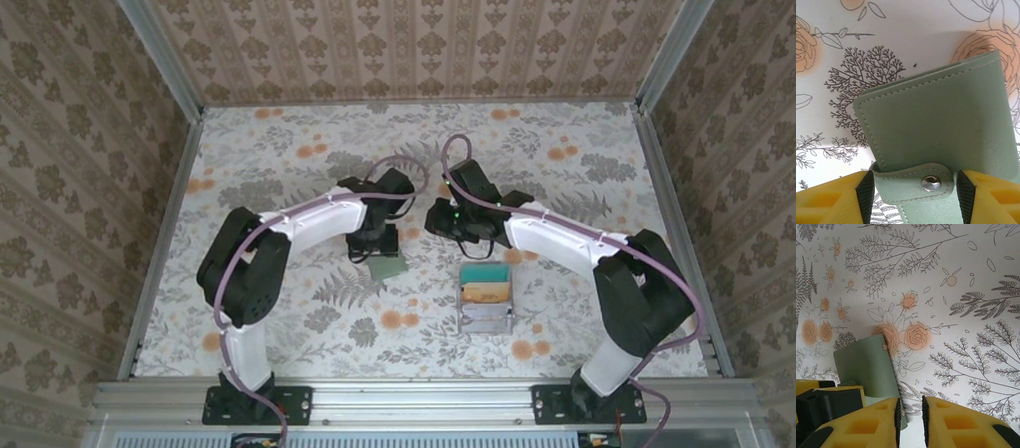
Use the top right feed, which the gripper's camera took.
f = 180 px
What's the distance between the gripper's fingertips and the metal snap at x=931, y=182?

8mm.

